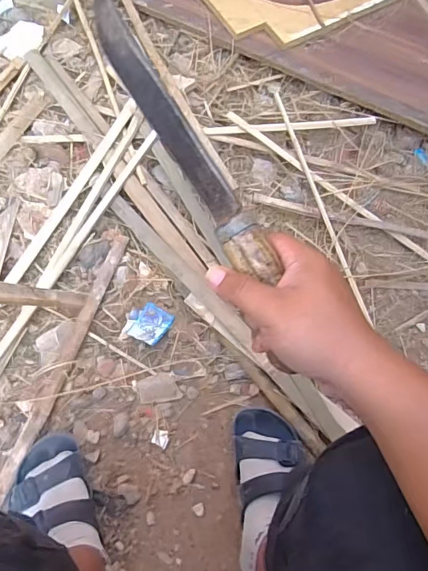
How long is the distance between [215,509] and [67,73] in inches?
35.68

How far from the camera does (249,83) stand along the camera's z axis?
0.990m

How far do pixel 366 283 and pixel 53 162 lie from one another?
0.666 metres

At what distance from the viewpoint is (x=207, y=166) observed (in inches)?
13.15

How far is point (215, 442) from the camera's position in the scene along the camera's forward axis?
2.486ft

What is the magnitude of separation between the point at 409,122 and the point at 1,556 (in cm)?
93.8

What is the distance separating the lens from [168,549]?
2.283 ft

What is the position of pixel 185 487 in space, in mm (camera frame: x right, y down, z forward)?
(-46, 328, 725)

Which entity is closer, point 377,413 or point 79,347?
point 377,413

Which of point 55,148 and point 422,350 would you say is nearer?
point 422,350

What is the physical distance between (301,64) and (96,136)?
458mm

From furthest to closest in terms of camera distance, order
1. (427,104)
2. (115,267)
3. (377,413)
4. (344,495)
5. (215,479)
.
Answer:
(427,104), (115,267), (215,479), (344,495), (377,413)

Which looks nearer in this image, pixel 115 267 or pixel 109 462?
pixel 109 462

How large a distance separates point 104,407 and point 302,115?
719 millimetres

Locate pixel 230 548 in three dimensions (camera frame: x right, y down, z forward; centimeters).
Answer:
(2.6, 40.9, 69.6)

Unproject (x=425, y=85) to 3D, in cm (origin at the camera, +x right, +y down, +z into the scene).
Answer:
(44.9, -42.4, 95.7)

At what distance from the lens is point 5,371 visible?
77.1cm

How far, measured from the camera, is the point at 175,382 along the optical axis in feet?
2.596

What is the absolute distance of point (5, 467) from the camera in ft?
2.340

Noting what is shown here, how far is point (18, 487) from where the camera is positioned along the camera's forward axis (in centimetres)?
67.8

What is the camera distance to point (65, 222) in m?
0.852

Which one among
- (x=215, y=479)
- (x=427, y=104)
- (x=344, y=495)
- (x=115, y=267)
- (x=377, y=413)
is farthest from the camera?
(x=427, y=104)

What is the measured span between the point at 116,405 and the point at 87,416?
2.00 inches
